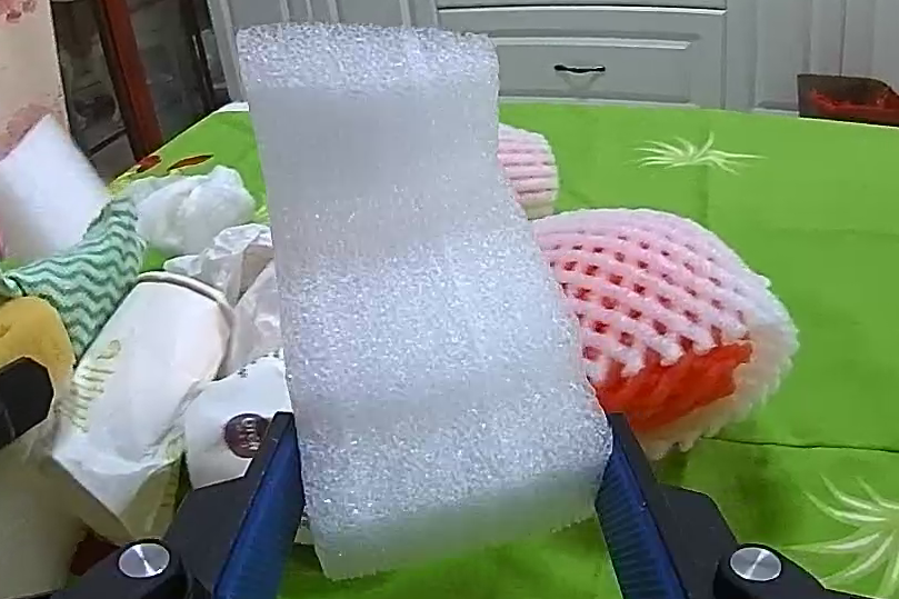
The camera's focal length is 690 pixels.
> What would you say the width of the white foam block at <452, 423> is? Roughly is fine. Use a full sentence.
The white foam block at <452, 423> is approximately 49 mm in width.
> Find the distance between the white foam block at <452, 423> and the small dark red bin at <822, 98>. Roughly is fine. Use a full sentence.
The small dark red bin at <822, 98> lies at a distance from the white foam block at <452, 423> of about 1491 mm.
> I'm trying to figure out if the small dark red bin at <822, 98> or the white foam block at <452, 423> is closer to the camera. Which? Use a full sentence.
Of the small dark red bin at <822, 98> and the white foam block at <452, 423>, nearest the camera position is the white foam block.
